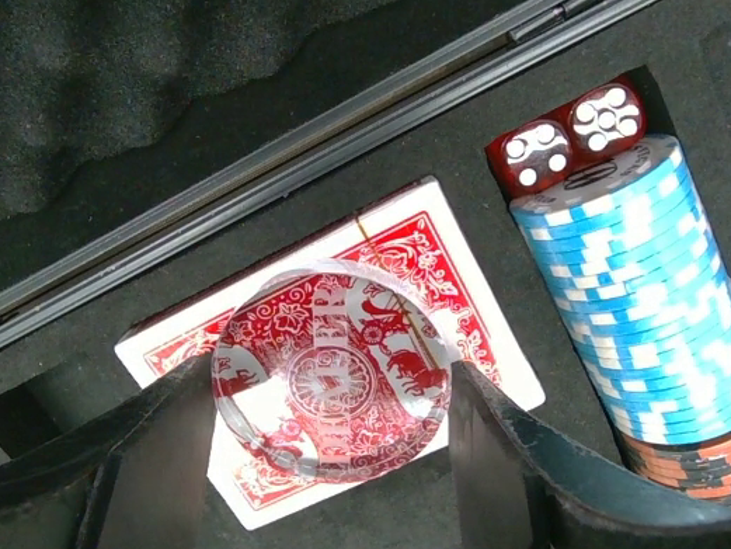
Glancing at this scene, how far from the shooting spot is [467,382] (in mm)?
121

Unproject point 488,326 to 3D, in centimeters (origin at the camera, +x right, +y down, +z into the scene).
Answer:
(3.0, 1.3, 14.8)

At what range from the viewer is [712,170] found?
0.455ft

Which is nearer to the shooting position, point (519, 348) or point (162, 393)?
point (162, 393)

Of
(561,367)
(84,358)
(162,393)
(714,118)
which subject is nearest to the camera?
(162,393)

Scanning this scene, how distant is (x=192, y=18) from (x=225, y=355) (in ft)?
0.250

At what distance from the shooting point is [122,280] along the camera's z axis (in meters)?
0.151

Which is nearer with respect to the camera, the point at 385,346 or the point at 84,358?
the point at 385,346

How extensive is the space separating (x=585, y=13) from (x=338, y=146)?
2.35 inches

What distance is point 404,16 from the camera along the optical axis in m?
0.128

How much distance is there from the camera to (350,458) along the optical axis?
158mm

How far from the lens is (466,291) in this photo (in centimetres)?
14.4

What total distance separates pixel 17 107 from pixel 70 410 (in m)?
0.104

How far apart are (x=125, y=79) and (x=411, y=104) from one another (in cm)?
6.1

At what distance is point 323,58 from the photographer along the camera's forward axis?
13.2 centimetres

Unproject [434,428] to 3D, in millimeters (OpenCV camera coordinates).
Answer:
(17, 39, 154)

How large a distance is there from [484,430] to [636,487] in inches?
1.15

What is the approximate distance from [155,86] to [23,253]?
2.21 inches

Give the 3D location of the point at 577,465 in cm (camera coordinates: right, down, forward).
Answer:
(2.9, 2.6, 8.2)

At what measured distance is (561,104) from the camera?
134mm

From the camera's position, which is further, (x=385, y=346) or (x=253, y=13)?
(x=385, y=346)

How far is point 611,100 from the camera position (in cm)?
13.8

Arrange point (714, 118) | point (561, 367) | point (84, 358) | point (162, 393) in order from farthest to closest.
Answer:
point (84, 358), point (561, 367), point (714, 118), point (162, 393)
